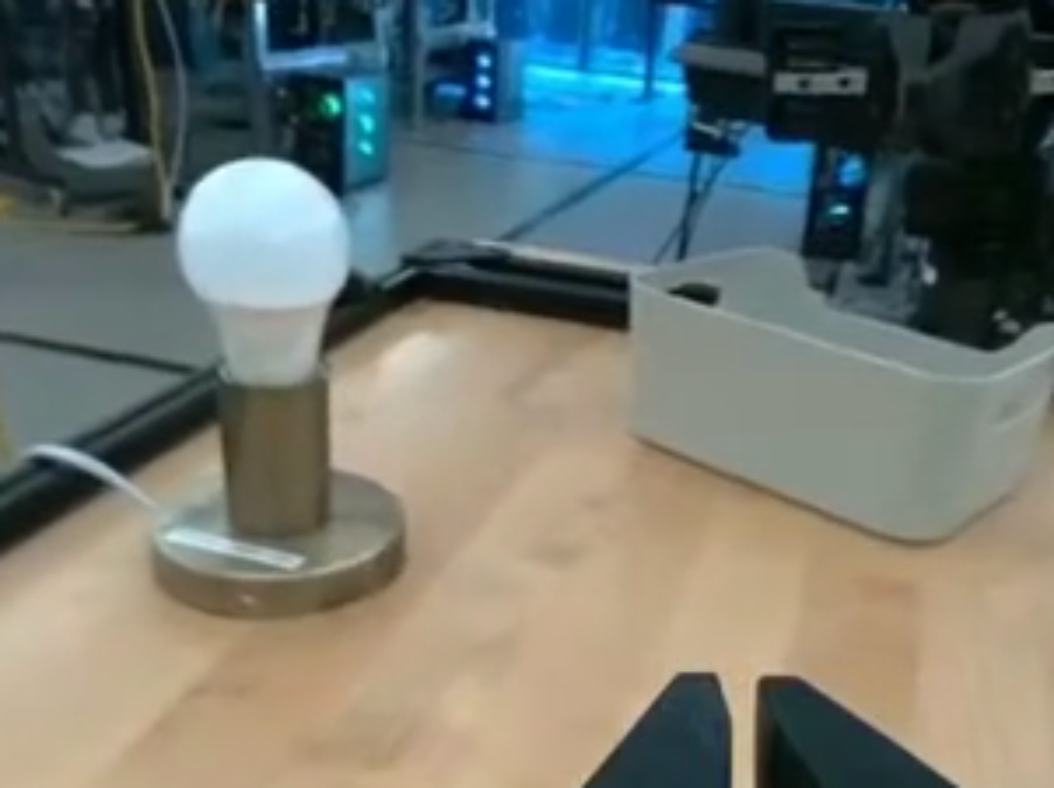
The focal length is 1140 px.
Ranking the lamp bulb and the basket at (877,418) by distance from the camera, which comes out farther? the basket
gripper aperture needed for the lamp bulb? ~2.2 inches
Distance from the basket at (877,418) to the lamp bulb at (260,229)? ~10.4 inches
